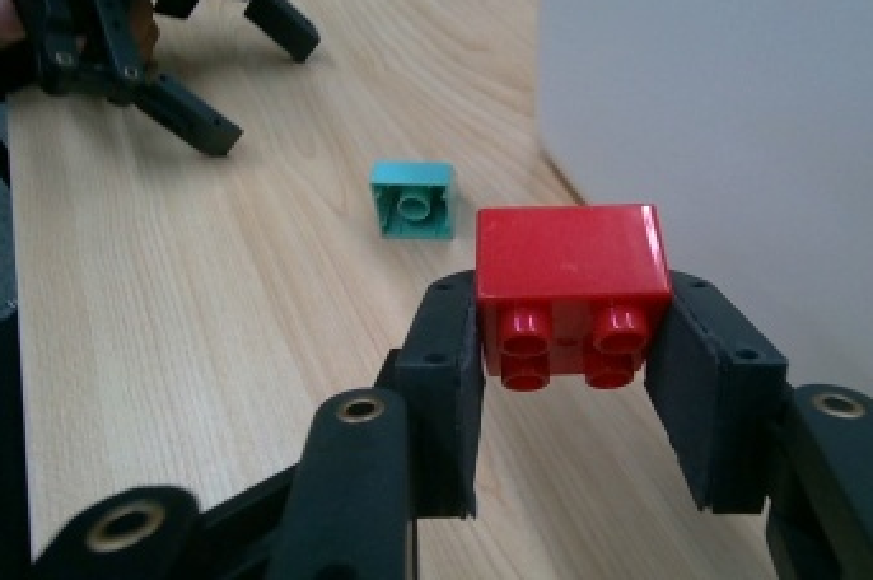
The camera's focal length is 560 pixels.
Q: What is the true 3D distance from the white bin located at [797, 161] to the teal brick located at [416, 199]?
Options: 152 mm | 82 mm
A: 152 mm
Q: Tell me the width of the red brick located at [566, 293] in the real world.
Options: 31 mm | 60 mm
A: 31 mm
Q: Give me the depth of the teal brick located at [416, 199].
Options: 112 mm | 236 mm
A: 236 mm
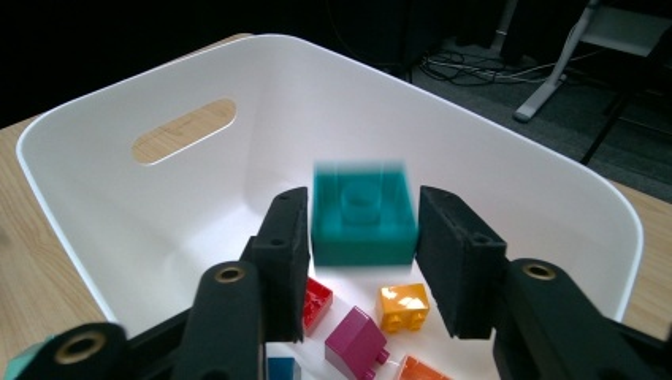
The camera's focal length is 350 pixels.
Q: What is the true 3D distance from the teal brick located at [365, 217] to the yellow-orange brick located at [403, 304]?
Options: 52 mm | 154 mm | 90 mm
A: 154 mm
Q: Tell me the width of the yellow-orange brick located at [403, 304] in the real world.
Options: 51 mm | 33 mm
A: 33 mm
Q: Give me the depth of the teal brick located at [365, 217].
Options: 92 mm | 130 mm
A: 92 mm
